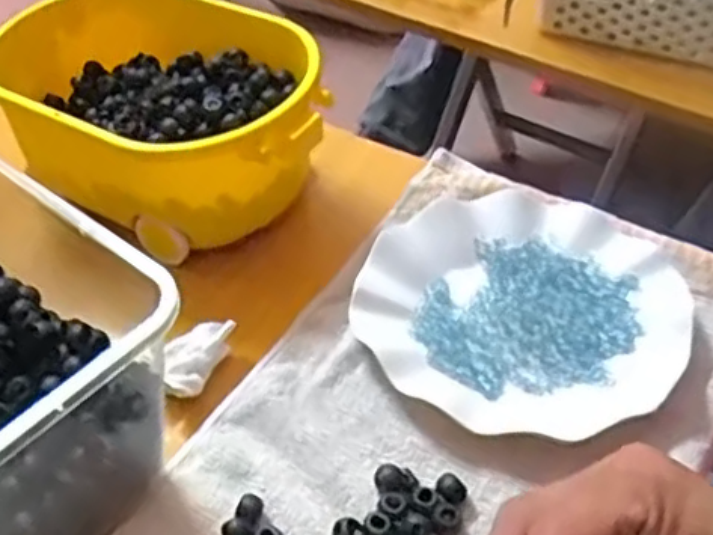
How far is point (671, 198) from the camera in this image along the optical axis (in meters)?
1.24

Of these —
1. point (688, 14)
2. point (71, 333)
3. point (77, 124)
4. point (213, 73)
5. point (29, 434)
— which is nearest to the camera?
point (29, 434)

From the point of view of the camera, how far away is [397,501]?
0.43m

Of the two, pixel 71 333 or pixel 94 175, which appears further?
pixel 94 175

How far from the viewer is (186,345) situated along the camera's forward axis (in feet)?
1.59

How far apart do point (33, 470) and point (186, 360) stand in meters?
0.12

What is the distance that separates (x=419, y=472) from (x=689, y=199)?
0.90 metres

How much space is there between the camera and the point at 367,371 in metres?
0.49

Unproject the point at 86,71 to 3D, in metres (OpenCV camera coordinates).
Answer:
(-0.211, -0.154, 0.651)

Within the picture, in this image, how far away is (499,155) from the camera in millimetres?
1270

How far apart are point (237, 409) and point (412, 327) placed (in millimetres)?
113

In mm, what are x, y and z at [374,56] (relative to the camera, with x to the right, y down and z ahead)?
(29, -346, 1407)

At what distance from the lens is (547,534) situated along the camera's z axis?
0.32m

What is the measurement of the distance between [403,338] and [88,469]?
0.20 m

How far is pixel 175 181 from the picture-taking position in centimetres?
50.7

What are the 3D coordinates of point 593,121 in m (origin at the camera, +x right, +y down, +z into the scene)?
(0.322, -0.200, 1.205)

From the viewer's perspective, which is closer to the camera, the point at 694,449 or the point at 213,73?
the point at 694,449

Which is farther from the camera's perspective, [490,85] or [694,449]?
[490,85]

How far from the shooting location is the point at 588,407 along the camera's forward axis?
46.9 centimetres

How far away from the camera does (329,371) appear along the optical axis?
1.623 feet

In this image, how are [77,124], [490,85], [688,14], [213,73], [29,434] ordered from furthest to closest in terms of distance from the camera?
[490,85], [688,14], [213,73], [77,124], [29,434]

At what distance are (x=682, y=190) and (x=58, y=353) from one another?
1019 mm

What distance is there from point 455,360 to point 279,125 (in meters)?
0.17
